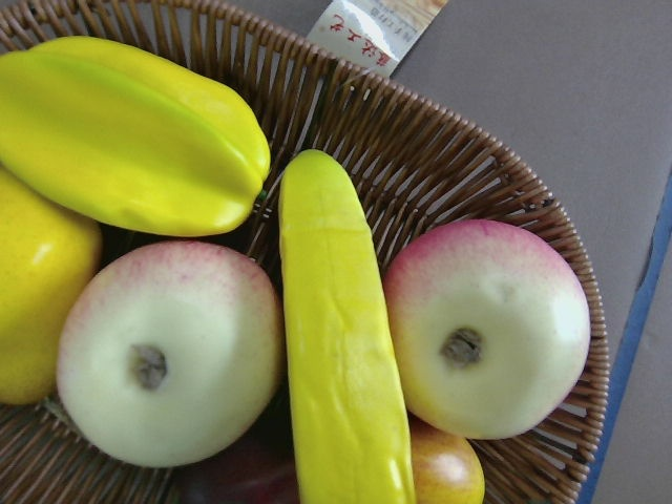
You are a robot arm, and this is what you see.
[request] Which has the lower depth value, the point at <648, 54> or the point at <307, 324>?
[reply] The point at <307, 324>
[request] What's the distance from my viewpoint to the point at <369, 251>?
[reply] 0.169 meters
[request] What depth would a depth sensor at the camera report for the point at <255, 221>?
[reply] 0.225 meters
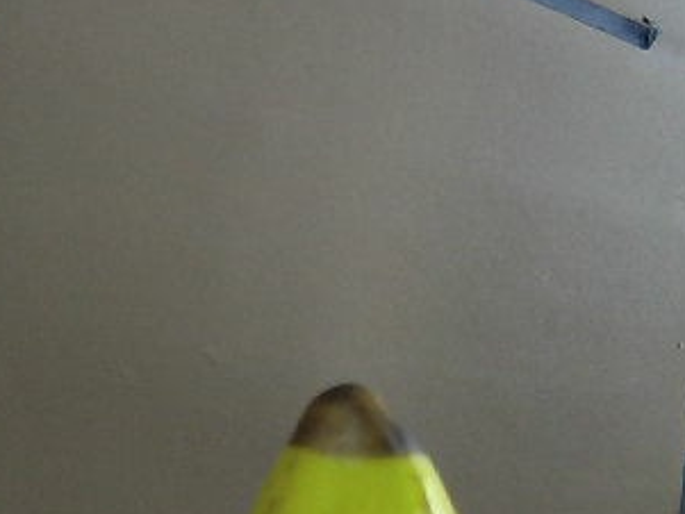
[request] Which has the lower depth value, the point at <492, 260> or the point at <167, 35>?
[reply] The point at <167, 35>
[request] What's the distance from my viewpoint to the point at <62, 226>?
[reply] 0.318 meters
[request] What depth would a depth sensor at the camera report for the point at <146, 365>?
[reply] 0.343 meters
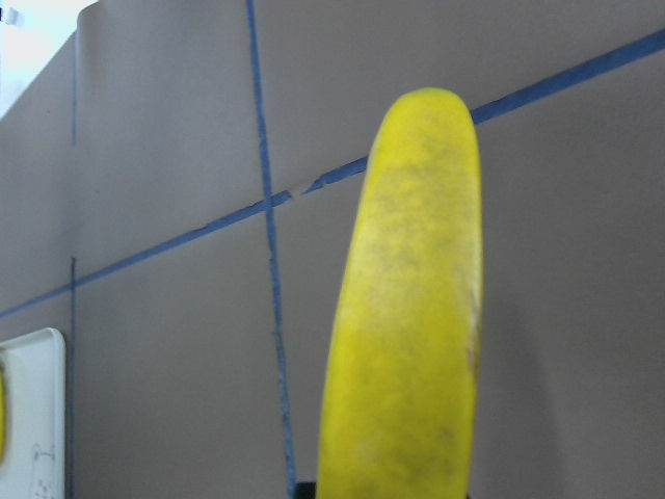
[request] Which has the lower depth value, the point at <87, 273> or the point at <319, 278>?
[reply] The point at <319, 278>
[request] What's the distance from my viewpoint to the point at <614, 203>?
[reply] 0.240 meters
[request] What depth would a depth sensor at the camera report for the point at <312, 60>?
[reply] 0.392 meters
